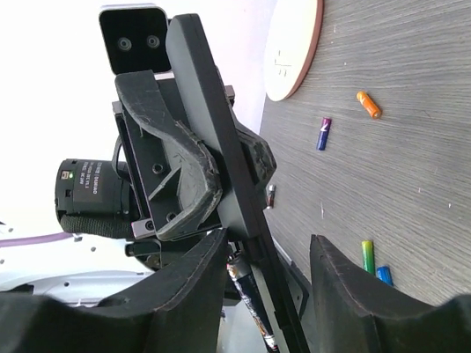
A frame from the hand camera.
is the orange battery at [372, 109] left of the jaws no
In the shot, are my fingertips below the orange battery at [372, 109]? yes
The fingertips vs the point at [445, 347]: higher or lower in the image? higher
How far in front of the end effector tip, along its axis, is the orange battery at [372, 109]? 21.5cm
